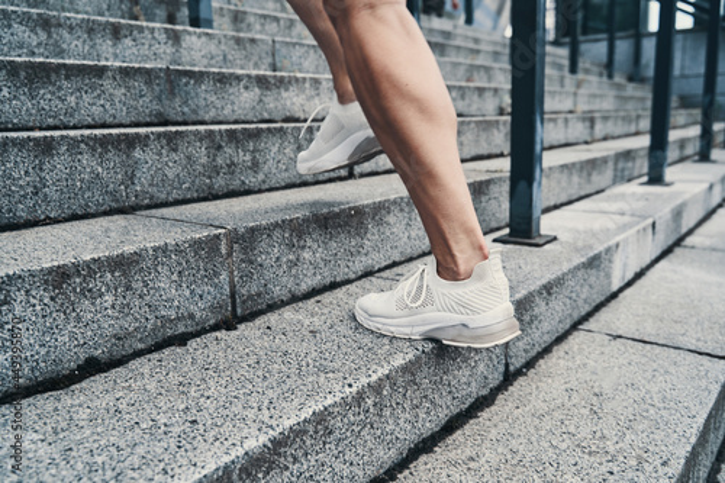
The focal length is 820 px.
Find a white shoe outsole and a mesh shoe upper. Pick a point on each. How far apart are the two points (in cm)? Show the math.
White shoe outsole: at (448, 331), depth ≈ 134.0 cm
Mesh shoe upper: at (442, 292), depth ≈ 133.2 cm
Difference across the image ≈ 6.5 cm
Depth difference = 134.0 − 133.2 = 0.8 cm
Distance = √(difference across the image² + depth difference²) = √(6.5² + 0.8²) = 6.5 cm
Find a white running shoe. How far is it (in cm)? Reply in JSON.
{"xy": [445, 308], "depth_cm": 133.1}
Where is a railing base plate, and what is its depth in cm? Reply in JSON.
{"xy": [525, 240], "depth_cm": 195.2}
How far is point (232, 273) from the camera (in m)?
1.436
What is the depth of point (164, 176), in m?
1.664
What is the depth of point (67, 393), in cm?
119.5
